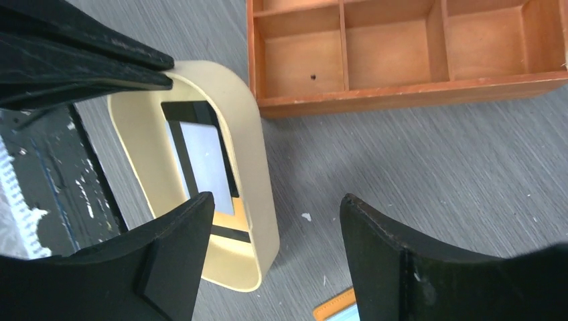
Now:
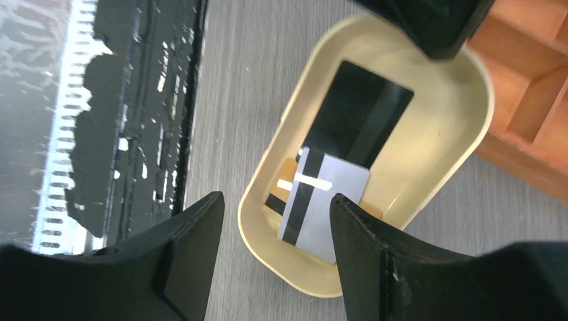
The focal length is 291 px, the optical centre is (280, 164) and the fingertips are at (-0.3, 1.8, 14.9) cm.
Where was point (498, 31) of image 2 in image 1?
[278, 19]
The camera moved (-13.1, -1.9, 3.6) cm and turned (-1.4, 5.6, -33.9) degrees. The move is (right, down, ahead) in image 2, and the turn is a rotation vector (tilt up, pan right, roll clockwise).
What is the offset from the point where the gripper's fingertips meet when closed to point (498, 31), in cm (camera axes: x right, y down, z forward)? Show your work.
Match in image 1: (278, 19)
Lens distortion: small
Corrected for the turn = (278, 19) rotated by (1.4, -5.6, 33.9) degrees = (335, 27)
Disparity in x = 335 - 498 = -163 px
Pixels from centre = 335 - 280 = 55 px
Depth = (focal length * move right - pixels from centre * move ahead) / disparity = (291 * (-13.1) - 55 * 3.6) / (-163) = (-3812.1 - 198) / (-163) = -4010.1 / (-163) = 24.6 cm
Right of the camera ~ 18.7 cm
Down from the camera ~ -11.4 cm
From the fingertips = (right, down, depth) - fingertips = (18.7, -11.4, 24.6) - (-0.3, 1.8, 14.9) = (19.0, -13.2, 9.7) cm
Would the fingertips close on that exact spot? no
